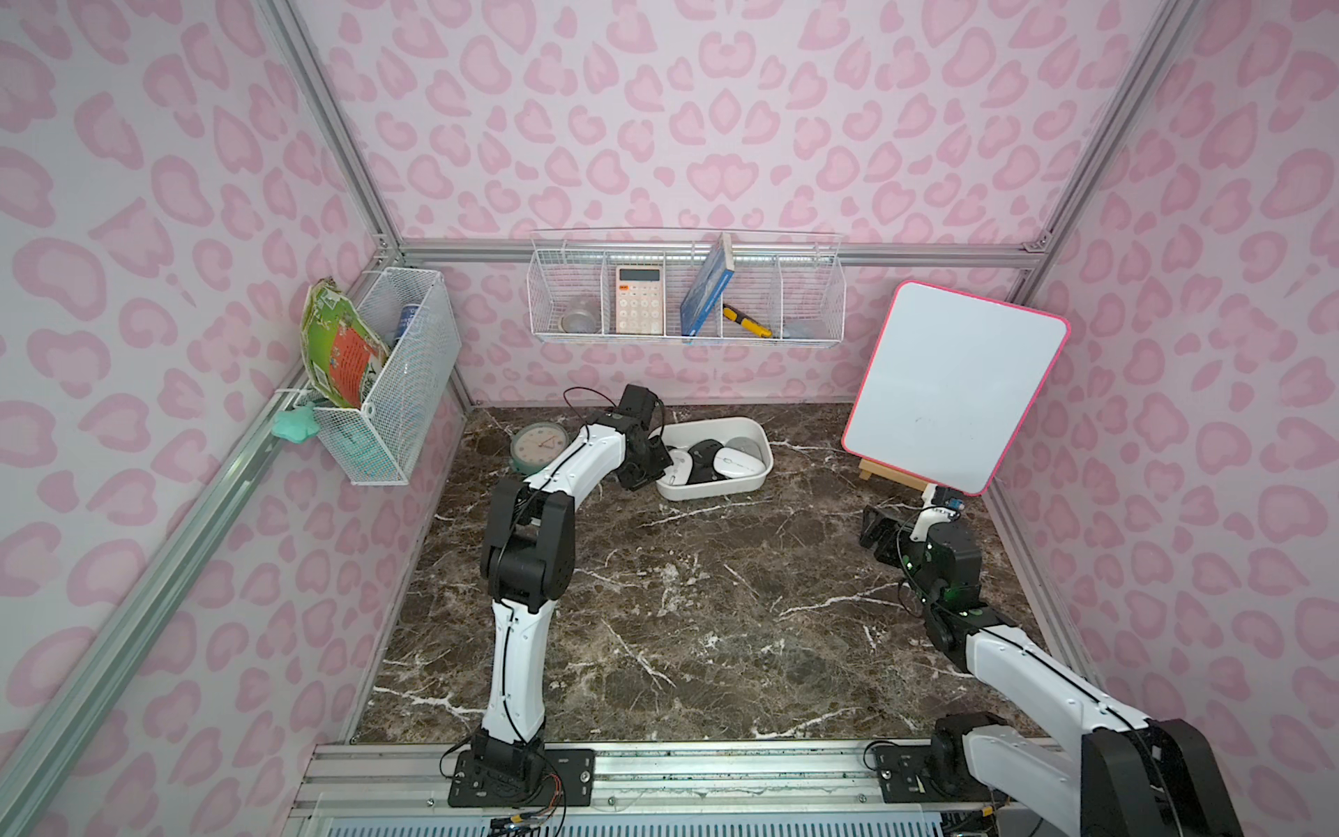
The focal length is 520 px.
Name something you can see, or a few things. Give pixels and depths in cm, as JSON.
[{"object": "blue can in basket", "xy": [407, 310], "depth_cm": 89.5}, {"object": "white mesh side basket", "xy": [382, 441], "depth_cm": 74.4}, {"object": "pink calculator", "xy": [639, 287], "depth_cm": 96.2}, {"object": "green red snack bag", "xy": [343, 355], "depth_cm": 76.4}, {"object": "blue book", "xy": [708, 286], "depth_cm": 90.7}, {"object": "yellow utility knife", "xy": [745, 322], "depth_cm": 99.1}]
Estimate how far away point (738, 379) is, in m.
1.23
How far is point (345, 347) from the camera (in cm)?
76.4
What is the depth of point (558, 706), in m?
0.82
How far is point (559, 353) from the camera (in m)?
1.17
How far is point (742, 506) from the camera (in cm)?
104.8
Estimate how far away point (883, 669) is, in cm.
84.7
